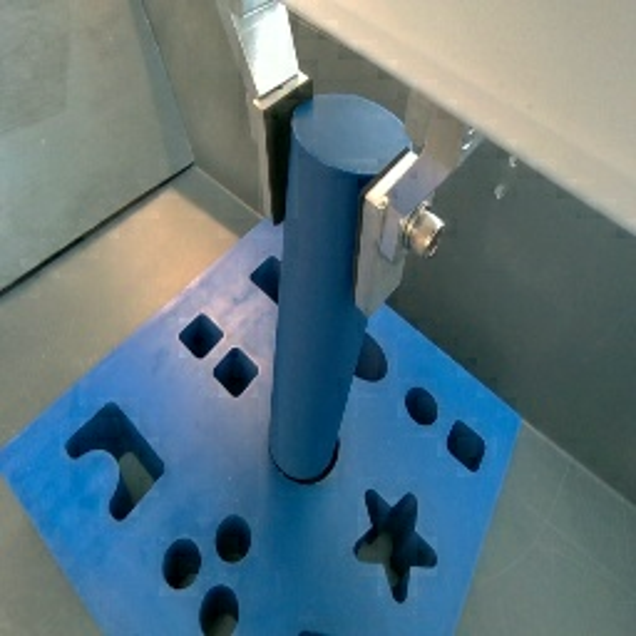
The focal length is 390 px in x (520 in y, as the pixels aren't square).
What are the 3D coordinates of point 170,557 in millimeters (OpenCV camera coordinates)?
(-72, 92, 197)

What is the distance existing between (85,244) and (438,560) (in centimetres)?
34.9

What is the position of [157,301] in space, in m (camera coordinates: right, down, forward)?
(-0.133, -0.010, 0.336)

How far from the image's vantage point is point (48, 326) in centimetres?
30.8

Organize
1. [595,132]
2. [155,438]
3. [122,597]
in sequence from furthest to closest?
[155,438] → [122,597] → [595,132]

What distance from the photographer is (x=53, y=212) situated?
34.1 centimetres

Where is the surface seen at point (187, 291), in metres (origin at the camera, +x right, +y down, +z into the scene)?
(-0.089, -0.014, 0.280)

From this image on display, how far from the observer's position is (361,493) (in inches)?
8.80

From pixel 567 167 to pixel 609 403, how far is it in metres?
0.297

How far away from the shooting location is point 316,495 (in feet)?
0.718

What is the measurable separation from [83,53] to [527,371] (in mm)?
458

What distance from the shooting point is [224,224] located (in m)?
0.397

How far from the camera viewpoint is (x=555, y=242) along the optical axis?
27.8 centimetres

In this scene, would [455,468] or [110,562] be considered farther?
[455,468]

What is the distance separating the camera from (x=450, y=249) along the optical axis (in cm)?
32.0

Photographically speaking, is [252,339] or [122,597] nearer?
[122,597]

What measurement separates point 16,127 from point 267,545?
13.25 inches

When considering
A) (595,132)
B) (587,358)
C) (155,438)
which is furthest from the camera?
(587,358)

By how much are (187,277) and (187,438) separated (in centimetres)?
15.8

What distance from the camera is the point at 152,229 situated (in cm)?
37.8

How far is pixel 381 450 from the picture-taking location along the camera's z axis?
23.9 centimetres

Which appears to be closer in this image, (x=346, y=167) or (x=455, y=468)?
(x=346, y=167)

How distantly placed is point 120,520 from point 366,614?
13.7 cm
